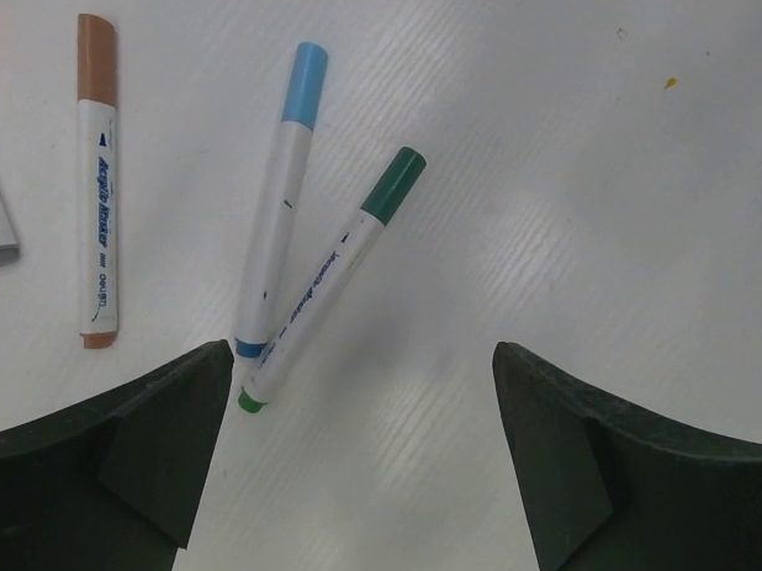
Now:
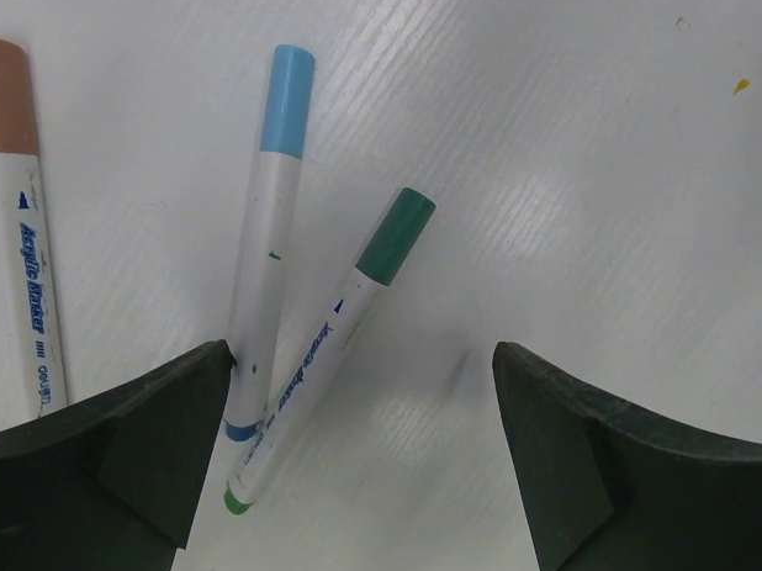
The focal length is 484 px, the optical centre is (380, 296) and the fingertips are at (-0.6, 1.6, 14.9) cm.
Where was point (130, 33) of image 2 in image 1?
[191, 23]
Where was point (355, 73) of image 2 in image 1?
[365, 58]
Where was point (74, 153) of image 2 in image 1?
[143, 108]
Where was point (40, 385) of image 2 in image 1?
[99, 290]
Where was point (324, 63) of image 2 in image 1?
[338, 55]
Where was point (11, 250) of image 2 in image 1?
[90, 177]
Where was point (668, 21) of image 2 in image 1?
[611, 31]
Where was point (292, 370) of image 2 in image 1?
[302, 291]
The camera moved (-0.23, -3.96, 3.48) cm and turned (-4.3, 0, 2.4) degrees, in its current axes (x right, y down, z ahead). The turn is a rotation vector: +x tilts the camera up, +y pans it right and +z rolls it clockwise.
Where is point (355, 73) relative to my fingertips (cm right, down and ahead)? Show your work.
In image 1: (365, 58)
Lens distortion: small
Corrected for the turn = (365, 58) rotated by (4.3, 0, -2.4) degrees = (353, 12)
Parallax in y = 12 - 73 = -61 px
Pixels from centre = 12 - 296 = -284 px
Depth = (focal length · move down - pixels from centre · move ahead) / parallax = (484 · (-3.96) - (-284) · 3.48) / (-61) = (-1916.64 - (-988.32)) / (-61) = -928.32 / (-61) = 15.2 cm
Right of the camera = (x - centre x) · depth / focal length = (355 - 380) · 15.2 / 484 = -0.8 cm
Down from the camera = (y - centre y) · depth / focal length = (73 - 296) · 15.2 / 484 = -7.0 cm
Offset = (right, down, depth) - fingertips = (-0.8, -7.0, 15.2) - (-0.6, 1.6, 14.9) = (-0.2, -8.6, 0.3) cm
Would closing now pinch that exact spot? no
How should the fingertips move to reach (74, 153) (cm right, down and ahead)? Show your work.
In image 1: (143, 108)
Lens distortion: small
Corrected for the turn = (143, 108) rotated by (4.3, 0, -2.4) degrees = (127, 75)
Parallax in y = 75 - 153 = -78 px
Pixels from centre = 75 - 296 = -221 px
Depth = (focal length · move down - pixels from centre · move ahead) / parallax = (484 · (-3.96) - (-221) · 3.48) / (-78) = (-1916.64 - (-769.08)) / (-78) = -1147.56 / (-78) = 14.7 cm
Right of the camera = (x - centre x) · depth / focal length = (74 - 380) · 14.7 / 484 = -9.3 cm
Down from the camera = (y - centre y) · depth / focal length = (153 - 296) · 14.7 / 484 = -4.3 cm
Offset = (right, down, depth) - fingertips = (-9.3, -4.3, 14.7) - (-0.6, 1.6, 14.9) = (-8.7, -5.9, -0.2) cm
Would closing now pinch that exact spot? no
